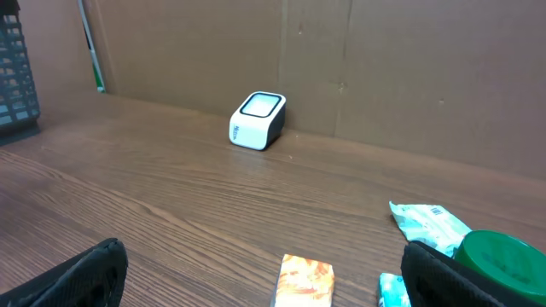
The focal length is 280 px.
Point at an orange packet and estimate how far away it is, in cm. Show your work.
Location: (305, 275)
Edges: (277, 280), (331, 290)
Span in pixels = sqrt((331 - 277)^2 + (290 - 280)^2) = 55 px
Actual span ≈ 5.2 cm
Depth = focal length * actual span / span in pixels = 280 * 5.2 / 55 = 26.5 cm
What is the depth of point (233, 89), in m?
0.72
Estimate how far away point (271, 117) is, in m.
0.56
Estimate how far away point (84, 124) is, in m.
0.68
